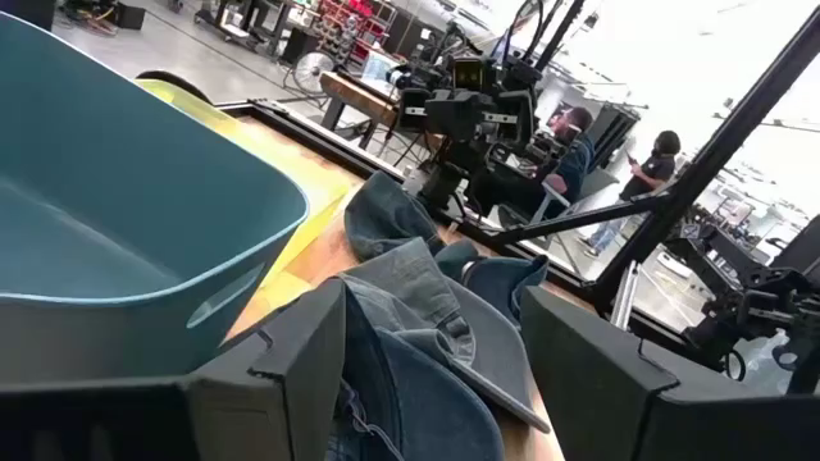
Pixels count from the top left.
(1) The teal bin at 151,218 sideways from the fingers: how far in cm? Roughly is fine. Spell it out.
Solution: twenty-two centimetres left
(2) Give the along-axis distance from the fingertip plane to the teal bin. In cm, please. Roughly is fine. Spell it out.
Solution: twenty-two centimetres
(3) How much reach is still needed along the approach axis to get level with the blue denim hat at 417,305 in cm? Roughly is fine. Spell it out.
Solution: twenty-nine centimetres
